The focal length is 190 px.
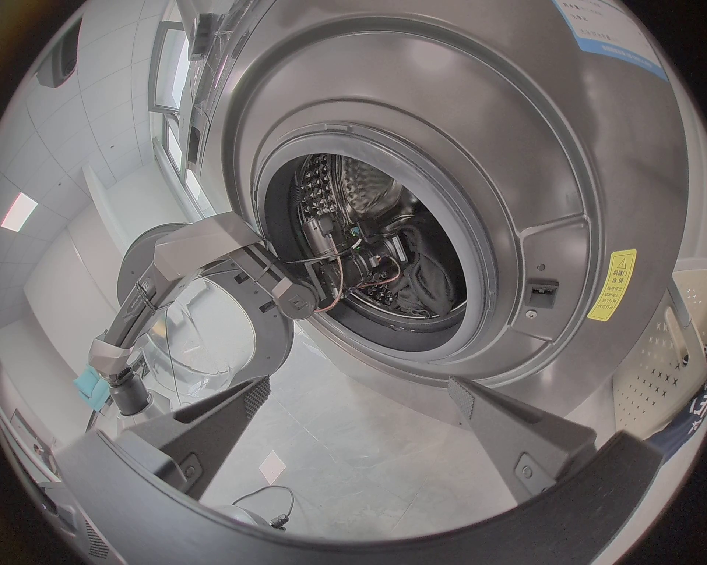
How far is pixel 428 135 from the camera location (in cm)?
8.6

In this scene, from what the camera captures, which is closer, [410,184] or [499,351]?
[410,184]

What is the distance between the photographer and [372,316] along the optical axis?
37.2 cm

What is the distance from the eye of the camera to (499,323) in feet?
0.44

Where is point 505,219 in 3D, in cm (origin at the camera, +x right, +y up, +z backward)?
(8.8, 3.7, -9.0)

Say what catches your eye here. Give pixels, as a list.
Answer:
- basket (654,367)
- open door (213,332)

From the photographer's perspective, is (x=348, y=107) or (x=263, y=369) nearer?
(x=348, y=107)

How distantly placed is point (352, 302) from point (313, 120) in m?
0.32

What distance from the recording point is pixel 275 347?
0.40 metres

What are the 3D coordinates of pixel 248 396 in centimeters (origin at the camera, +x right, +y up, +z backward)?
(-4.9, -5.4, -7.4)

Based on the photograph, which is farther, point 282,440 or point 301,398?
point 301,398

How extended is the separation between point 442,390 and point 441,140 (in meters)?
0.32

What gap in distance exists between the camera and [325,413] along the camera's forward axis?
55.3cm

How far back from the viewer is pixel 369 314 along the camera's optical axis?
37.5 centimetres

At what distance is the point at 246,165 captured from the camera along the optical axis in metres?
0.20

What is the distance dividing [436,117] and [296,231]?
29.3cm

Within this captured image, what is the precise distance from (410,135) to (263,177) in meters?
0.16

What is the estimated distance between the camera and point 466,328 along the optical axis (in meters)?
0.16
